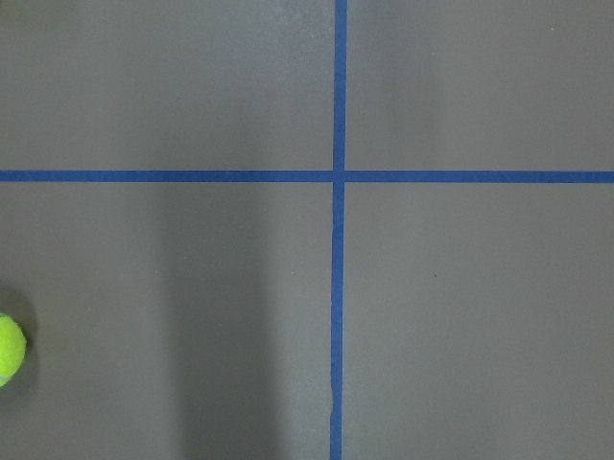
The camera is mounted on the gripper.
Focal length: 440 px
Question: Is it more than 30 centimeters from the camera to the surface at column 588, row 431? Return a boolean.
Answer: True

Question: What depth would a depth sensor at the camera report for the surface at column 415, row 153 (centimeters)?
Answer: 37.8

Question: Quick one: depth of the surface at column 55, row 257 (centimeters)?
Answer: 38.9

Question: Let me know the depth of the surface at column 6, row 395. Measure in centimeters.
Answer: 39.4

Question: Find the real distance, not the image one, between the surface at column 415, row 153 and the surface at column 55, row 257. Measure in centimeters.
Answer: 32.7

